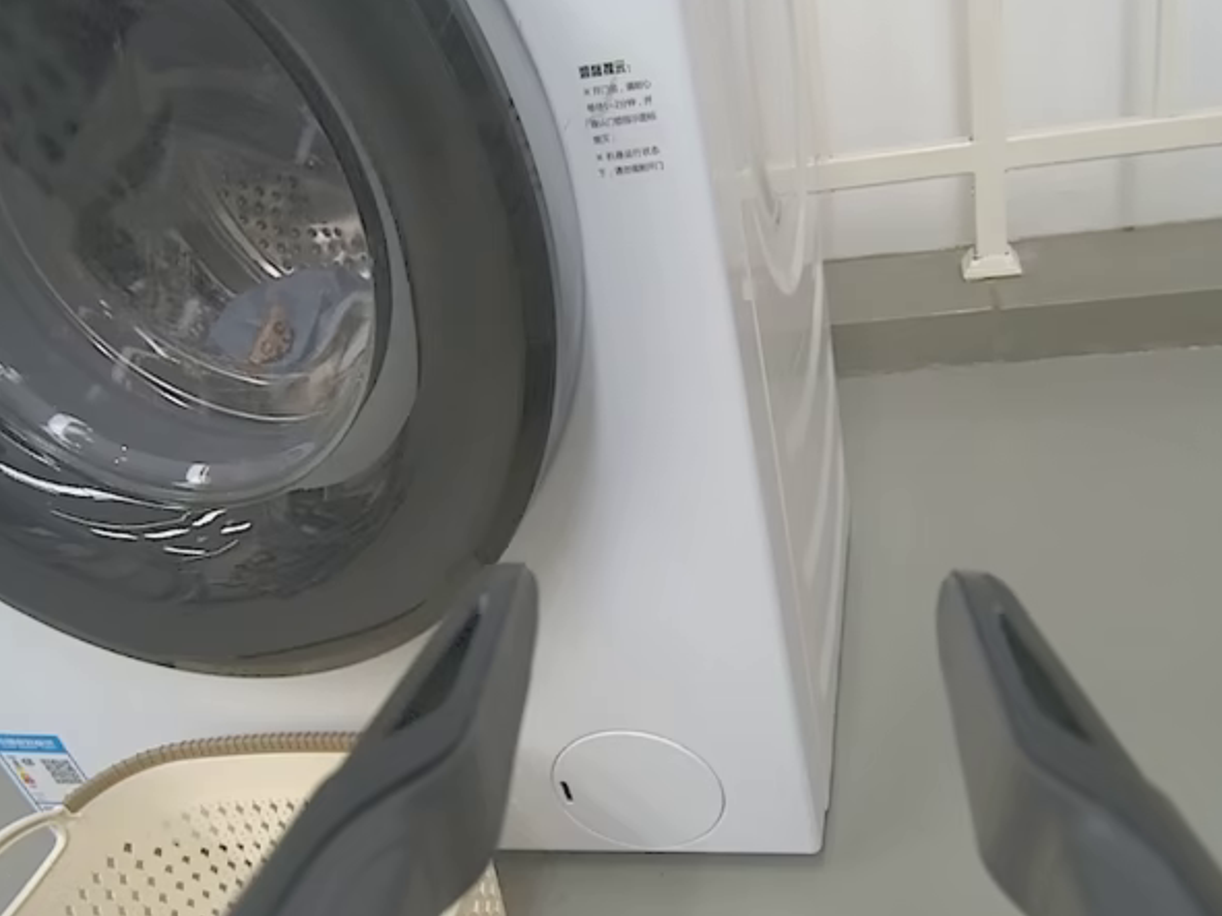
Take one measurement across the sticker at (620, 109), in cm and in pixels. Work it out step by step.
Actual size ≈ 4.5 cm
Opposite edges: (614, 60), (630, 175)
Apparent size = √((630 − 614)² + (175 − 60)²) = 116 px
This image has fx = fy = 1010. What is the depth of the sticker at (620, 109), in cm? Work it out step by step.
Distance = focal length × actual size ÷ apparent size = 1010 × 4.5 ÷ 116 = 39.2 cm
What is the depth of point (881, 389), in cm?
120.1
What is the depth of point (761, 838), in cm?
59.9
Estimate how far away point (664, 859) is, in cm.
64.0
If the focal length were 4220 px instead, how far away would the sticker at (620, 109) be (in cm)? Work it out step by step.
Distance = focal length × actual size ÷ apparent size = 4220 × 4.5 ÷ 116 = 163.7 cm
